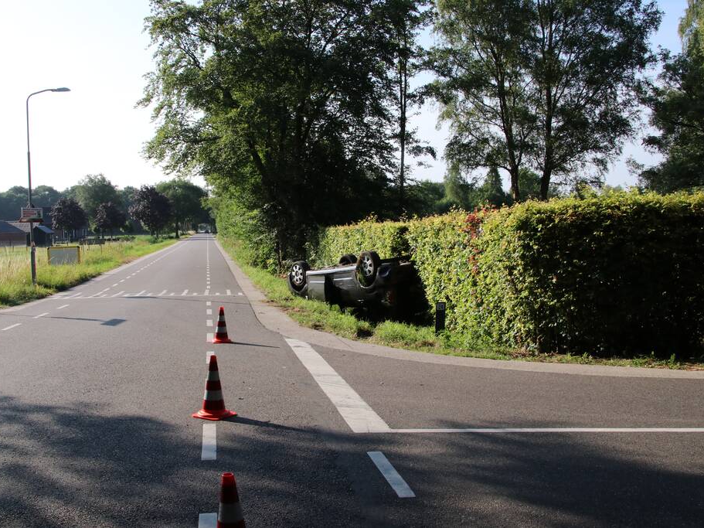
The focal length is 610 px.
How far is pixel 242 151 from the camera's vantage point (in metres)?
29.5

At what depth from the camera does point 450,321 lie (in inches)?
466

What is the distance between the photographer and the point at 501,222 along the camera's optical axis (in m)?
10.1

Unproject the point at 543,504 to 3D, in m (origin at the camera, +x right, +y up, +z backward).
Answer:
(1.26, -1.58, -4.03)

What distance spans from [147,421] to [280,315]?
32.0 ft

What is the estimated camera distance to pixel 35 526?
3666mm

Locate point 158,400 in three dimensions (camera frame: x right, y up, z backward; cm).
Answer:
(-218, -153, -678)

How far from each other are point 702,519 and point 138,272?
3465cm

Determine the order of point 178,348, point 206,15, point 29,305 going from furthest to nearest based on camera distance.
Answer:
point 206,15 → point 29,305 → point 178,348

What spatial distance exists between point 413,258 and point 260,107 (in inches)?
639

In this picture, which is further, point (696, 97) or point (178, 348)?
point (696, 97)

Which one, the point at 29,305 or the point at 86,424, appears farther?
the point at 29,305

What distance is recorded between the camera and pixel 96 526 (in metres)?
3.67

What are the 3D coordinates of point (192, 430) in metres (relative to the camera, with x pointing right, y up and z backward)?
(-1.49, -1.55, -5.60)

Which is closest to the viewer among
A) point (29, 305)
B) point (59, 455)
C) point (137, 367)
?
point (59, 455)

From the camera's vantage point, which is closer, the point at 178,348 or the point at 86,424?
the point at 86,424

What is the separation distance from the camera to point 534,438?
5.43 metres

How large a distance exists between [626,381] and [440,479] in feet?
14.0

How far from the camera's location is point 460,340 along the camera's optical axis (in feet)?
34.8

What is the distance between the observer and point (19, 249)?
48.8 meters

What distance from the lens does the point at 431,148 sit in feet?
118

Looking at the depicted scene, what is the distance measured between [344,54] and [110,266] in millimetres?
21705

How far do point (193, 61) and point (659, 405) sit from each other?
1101 inches
